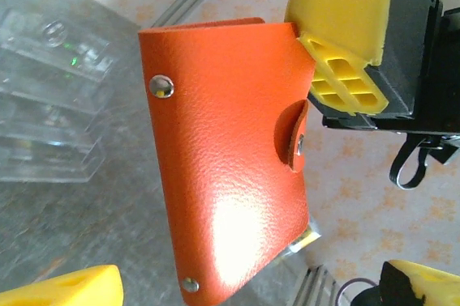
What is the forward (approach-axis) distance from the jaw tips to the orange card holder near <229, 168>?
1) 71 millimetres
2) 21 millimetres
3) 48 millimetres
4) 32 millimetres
4

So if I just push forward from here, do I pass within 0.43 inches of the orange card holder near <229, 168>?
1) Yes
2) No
2

